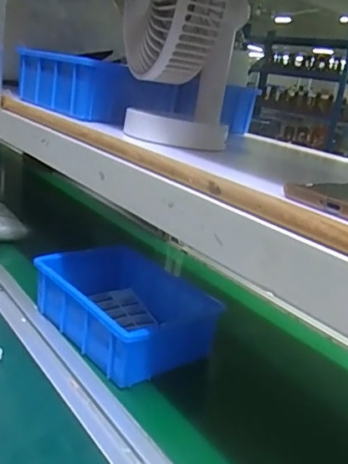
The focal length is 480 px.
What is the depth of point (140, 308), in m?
0.523
